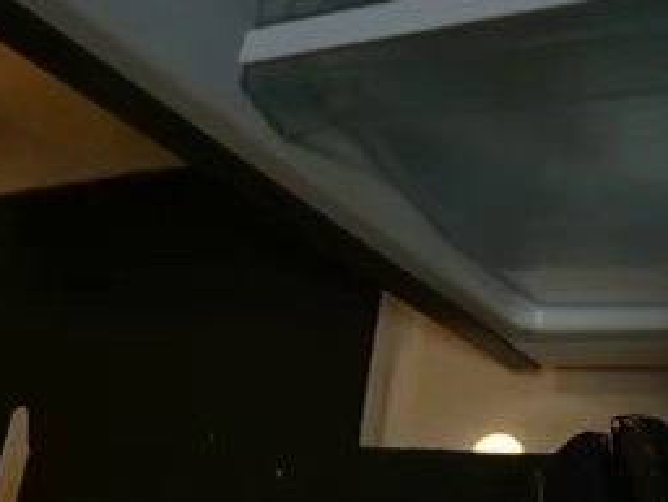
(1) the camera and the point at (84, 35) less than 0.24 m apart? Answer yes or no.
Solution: no
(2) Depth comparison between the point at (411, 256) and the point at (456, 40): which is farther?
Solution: the point at (411, 256)
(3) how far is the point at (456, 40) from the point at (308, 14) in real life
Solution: 0.055 m
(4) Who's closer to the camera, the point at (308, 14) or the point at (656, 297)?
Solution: the point at (308, 14)
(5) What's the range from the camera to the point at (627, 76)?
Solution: 0.299 m
